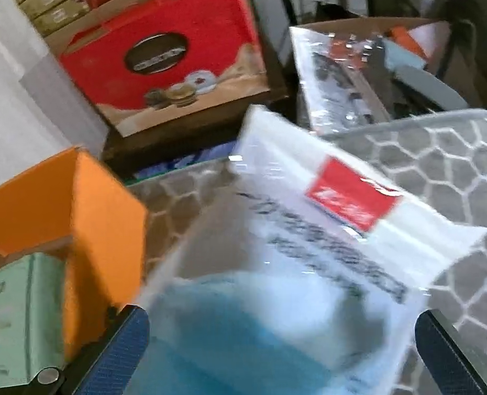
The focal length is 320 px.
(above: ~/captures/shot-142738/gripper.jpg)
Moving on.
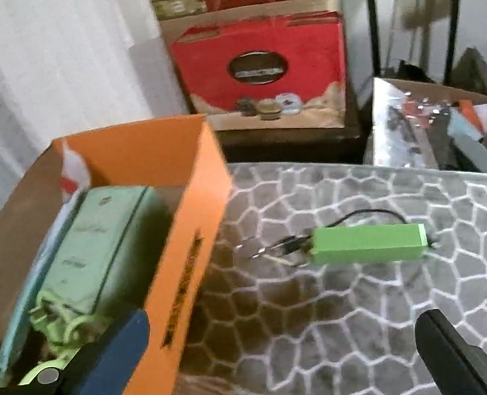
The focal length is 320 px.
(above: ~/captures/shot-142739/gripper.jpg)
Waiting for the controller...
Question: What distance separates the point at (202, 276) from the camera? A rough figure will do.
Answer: 29 centimeters

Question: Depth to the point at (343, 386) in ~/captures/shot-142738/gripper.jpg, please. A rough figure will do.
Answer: 13 centimeters

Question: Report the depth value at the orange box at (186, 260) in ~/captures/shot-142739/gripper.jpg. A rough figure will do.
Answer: 24 centimeters

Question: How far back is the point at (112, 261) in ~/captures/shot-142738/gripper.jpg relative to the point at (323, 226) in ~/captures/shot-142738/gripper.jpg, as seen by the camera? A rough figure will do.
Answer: 4 centimeters

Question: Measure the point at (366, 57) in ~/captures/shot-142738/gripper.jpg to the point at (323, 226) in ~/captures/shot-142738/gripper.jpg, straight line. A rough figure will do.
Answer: 50 centimeters

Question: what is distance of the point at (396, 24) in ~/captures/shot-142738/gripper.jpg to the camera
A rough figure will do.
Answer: 55 centimeters

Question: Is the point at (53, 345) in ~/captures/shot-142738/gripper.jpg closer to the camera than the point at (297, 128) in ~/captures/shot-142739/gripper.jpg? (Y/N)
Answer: Y

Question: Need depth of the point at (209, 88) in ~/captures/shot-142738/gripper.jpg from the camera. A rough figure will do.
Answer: 58 centimeters

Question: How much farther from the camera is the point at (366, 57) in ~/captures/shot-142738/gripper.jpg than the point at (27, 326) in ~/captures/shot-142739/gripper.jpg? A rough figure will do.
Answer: 32 centimeters

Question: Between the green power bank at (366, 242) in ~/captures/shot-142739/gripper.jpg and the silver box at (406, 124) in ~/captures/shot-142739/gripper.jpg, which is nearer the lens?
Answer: The green power bank

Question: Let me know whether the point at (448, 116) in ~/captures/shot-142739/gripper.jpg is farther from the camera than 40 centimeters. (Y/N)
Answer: Y

